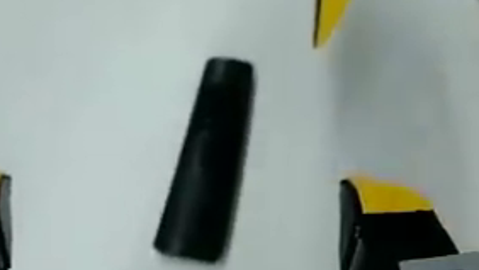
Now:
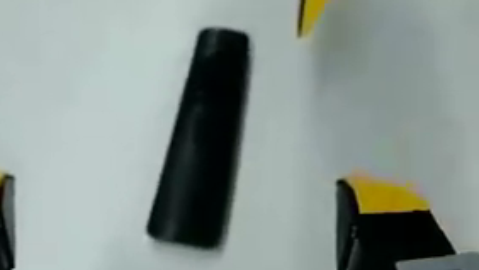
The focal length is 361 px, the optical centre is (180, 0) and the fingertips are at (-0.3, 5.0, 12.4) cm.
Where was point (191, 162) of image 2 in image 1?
[197, 183]
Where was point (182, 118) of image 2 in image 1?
[190, 141]
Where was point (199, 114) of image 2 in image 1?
[205, 139]
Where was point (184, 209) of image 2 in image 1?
[190, 226]
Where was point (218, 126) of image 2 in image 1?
[223, 149]
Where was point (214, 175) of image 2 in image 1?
[219, 195]
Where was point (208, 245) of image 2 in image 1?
[211, 259]
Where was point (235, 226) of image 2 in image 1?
[237, 242]
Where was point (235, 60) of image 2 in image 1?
[241, 86]
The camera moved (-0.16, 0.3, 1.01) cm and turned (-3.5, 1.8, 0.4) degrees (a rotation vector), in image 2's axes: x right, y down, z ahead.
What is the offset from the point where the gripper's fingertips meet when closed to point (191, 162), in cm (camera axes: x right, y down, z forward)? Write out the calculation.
In image 1: (197, 183)
Lens distortion: too large to triangulate
Depth: about 17.7 cm
Right of the camera: about 0.6 cm
Down from the camera: about 8.5 cm
Offset = (right, down, depth) - fingertips = (0.6, 8.5, 17.7) - (-0.3, 5.0, 12.4) = (0.9, 3.5, 5.3) cm
Between the fingers? no
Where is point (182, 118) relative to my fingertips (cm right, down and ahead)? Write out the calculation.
In image 1: (190, 141)
Lens distortion: small
Corrected for the turn = (190, 141) rotated by (3.5, -1.8, -0.4) degrees = (179, 116)
Parallax in x = 179 - 182 = -3 px, too small to triangulate
Depth: about 19.9 cm
Right of the camera: about 0.1 cm
Down from the camera: about 6.7 cm
Offset = (right, down, depth) - fingertips = (0.1, 6.7, 19.9) - (-0.3, 5.0, 12.4) = (0.4, 1.7, 7.5) cm
Between the fingers? no
